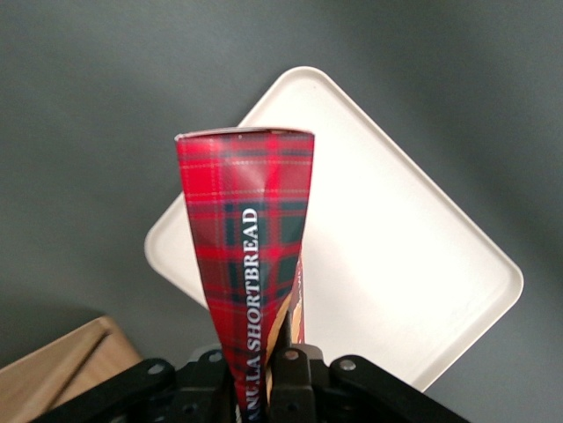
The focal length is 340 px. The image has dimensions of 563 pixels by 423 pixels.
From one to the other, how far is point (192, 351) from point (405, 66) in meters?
0.391

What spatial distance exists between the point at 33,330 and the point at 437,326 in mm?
468

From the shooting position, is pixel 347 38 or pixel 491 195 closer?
pixel 347 38

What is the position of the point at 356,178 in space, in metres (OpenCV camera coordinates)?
(0.078, -0.041, 0.369)

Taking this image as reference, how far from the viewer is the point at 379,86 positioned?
0.350 meters

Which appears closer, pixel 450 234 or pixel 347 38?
pixel 347 38

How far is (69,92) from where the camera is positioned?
32.7 cm

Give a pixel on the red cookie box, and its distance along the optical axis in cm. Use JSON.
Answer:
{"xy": [251, 255], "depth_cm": 9.6}

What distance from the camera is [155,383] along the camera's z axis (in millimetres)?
102

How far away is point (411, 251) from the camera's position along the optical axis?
0.392 meters

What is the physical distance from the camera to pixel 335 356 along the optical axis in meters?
0.413

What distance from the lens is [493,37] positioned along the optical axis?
1.144ft

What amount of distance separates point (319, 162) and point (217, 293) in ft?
0.913

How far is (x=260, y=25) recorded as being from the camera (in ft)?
1.077

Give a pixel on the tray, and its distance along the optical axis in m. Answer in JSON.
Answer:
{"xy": [423, 264], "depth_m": 0.397}

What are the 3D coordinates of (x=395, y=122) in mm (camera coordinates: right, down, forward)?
(118, -99, 359)

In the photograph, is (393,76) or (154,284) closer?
(393,76)

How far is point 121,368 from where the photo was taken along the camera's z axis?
35.6cm

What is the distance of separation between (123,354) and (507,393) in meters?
0.484
